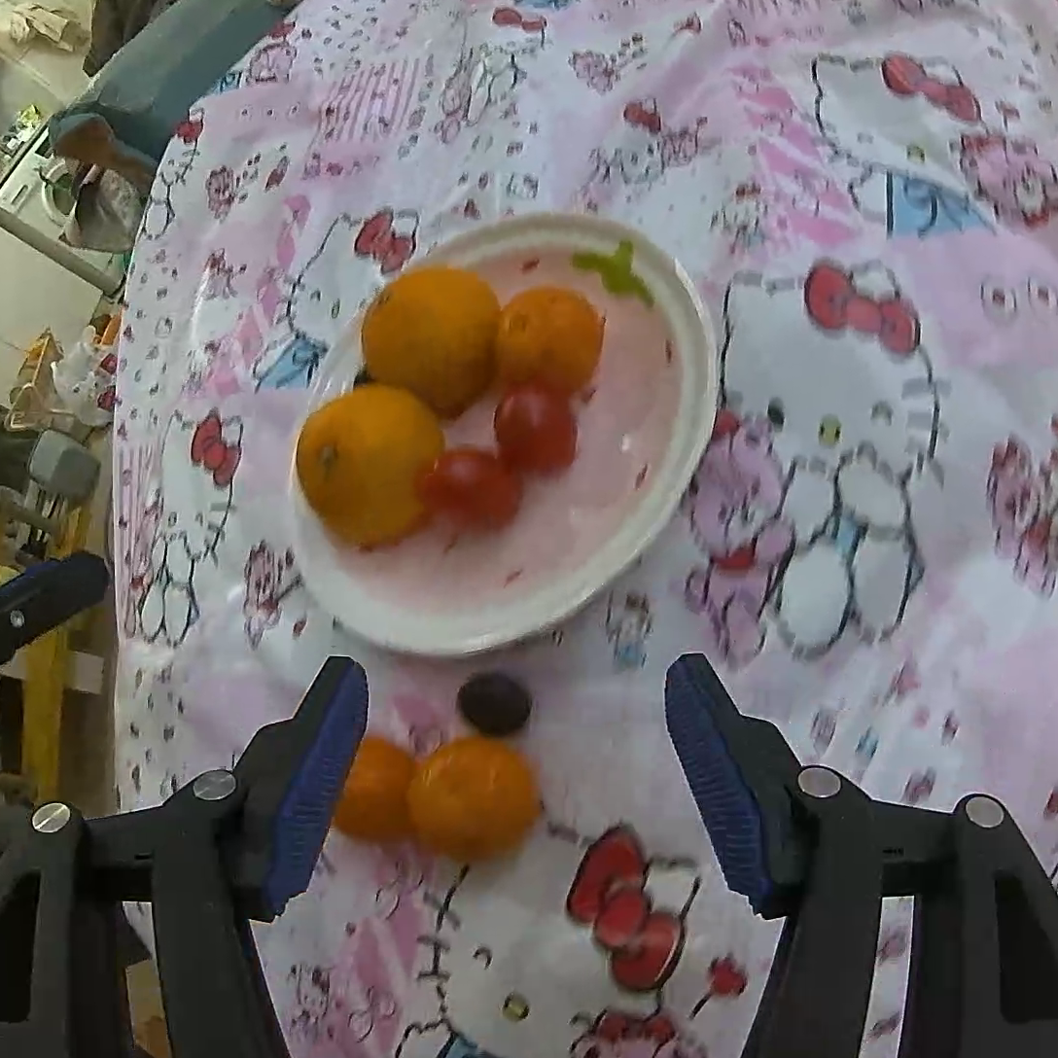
What are the coordinates, in inches, of the smaller mandarin in a camera-centered frame with axes x right, y down, z forward?
Answer: (0.5, -2.6, 8.5)
